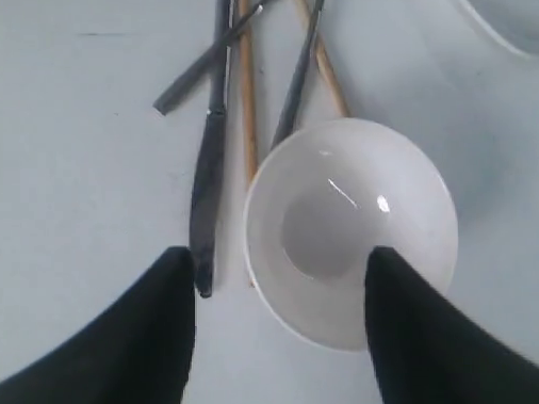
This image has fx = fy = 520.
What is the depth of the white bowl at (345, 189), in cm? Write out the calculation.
Real span ≈ 10.8 cm
Opposite edges: (259, 291), (434, 167)
Span in the image = √((434 − 259)² + (291 − 167)²) = 214 px
Distance from the camera = focal length × real span / span in the image = 520 × 10.8 / 214 = 26.2 cm
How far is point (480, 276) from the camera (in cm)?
31.2
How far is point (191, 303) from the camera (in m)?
0.12
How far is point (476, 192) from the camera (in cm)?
32.7
